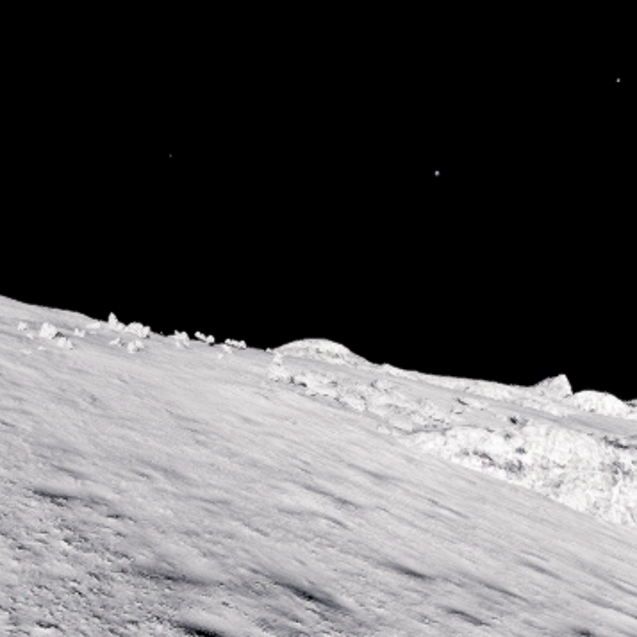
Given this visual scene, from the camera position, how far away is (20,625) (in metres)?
4.26

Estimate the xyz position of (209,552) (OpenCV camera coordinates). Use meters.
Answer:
(-1.38, 2.96, 6.98)

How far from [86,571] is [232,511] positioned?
3.56 metres

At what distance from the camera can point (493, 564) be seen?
1065cm

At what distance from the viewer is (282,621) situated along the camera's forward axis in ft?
19.2

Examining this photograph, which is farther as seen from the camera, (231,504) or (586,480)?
(586,480)

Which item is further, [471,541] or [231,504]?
[471,541]

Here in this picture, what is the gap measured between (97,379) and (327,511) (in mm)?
7967

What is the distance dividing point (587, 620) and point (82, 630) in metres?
8.32

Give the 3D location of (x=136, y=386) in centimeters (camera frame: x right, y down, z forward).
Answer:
(-516, 197, 1568)

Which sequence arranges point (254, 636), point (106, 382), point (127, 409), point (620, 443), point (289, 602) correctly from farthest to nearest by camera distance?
point (620, 443) → point (106, 382) → point (127, 409) → point (289, 602) → point (254, 636)

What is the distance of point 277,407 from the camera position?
723 inches

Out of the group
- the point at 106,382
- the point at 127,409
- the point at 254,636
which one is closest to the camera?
the point at 254,636

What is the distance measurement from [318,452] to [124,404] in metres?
5.09

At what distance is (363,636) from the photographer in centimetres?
615

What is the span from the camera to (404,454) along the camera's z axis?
1760cm

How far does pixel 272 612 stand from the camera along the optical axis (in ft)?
19.6

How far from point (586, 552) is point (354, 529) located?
7.01m

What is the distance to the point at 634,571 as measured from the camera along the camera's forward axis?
44.4 feet

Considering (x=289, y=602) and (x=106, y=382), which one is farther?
(x=106, y=382)

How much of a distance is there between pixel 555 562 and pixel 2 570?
433 inches

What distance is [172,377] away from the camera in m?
18.2

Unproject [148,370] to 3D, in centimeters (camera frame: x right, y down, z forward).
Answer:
(-564, 178, 1841)
